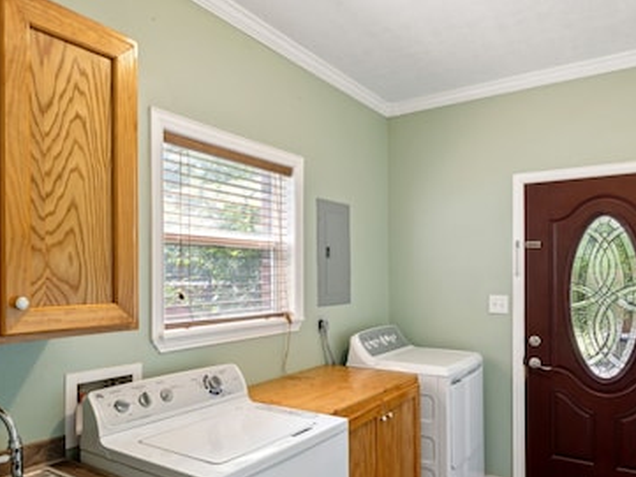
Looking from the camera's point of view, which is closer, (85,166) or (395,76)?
(85,166)

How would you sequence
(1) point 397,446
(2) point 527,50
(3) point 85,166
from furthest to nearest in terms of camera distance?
(2) point 527,50 → (1) point 397,446 → (3) point 85,166

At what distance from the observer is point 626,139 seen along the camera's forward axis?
2.88m

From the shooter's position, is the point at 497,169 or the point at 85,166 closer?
the point at 85,166

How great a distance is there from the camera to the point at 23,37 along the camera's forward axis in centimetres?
132

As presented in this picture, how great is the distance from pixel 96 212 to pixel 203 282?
0.87m

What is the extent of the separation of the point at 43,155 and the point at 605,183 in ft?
9.39

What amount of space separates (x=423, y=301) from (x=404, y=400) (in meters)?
1.14

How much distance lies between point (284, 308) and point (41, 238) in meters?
1.54

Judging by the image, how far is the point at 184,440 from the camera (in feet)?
5.19

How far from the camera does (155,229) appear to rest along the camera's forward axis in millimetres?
2002

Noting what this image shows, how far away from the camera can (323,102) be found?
3.11 meters

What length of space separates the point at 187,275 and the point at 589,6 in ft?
7.35

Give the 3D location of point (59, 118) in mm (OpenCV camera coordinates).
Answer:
(-685, -311, 1377)

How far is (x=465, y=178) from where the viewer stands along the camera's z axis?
11.1ft

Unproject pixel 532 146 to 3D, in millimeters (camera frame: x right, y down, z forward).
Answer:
(1348, -561, 3161)

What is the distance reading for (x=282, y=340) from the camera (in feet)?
8.70

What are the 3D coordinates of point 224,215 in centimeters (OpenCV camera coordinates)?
(-44, -10, 239)

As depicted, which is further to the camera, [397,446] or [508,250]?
[508,250]

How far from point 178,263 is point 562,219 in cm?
227

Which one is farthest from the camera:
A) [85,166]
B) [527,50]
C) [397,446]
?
[527,50]

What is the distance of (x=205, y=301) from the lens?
2252 millimetres

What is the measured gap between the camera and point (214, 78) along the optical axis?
7.75ft
